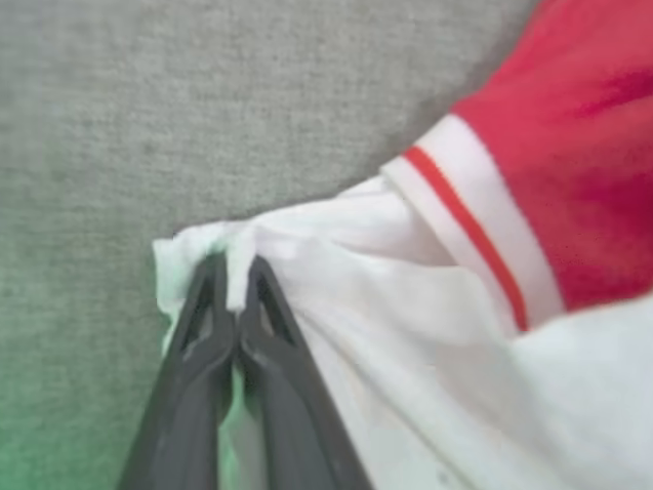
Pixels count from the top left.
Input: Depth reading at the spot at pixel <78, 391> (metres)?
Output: 0.085 m
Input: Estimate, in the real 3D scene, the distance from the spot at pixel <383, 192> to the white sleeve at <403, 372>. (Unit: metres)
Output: 0.034 m
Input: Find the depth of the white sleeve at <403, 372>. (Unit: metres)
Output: 0.099 m
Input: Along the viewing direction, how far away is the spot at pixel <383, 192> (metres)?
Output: 0.102 m
